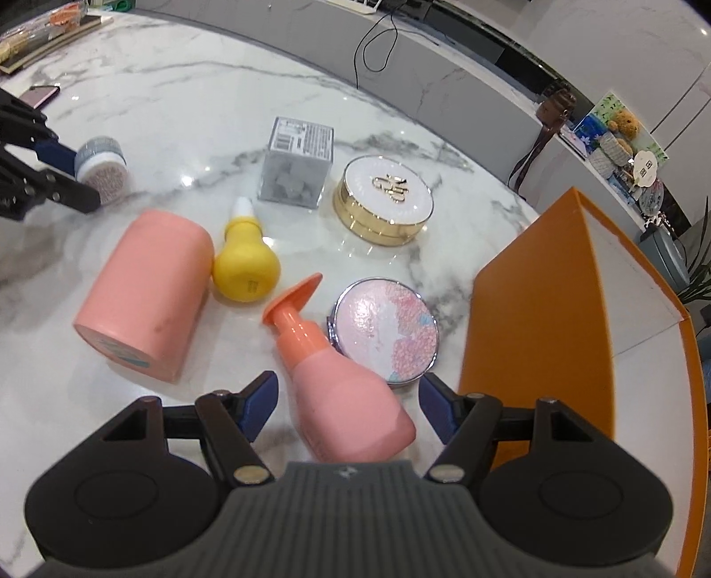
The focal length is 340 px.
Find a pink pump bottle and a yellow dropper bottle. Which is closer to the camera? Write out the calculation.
Pink pump bottle: pixel (342, 391), depth: about 14.5 cm
Yellow dropper bottle: pixel (244, 262), depth: about 16.6 cm
Depths: 14.5 < 16.6
Closer: pink pump bottle
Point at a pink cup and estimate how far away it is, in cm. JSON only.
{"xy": [145, 291], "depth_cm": 12.4}
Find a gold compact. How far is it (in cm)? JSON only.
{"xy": [384, 200], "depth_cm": 23.1}
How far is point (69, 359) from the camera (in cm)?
13.7
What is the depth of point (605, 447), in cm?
5.4
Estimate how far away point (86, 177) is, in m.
0.15
